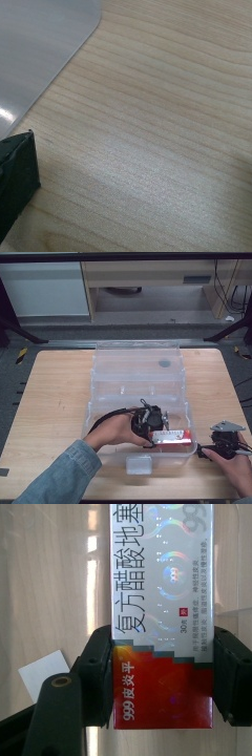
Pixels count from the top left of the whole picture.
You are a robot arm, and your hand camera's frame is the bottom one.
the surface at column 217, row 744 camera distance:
15.5cm
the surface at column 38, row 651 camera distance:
16.3cm
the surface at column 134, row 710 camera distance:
8.7cm
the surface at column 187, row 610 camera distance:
8.6cm
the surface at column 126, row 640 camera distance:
8.8cm
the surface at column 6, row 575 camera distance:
16.5cm
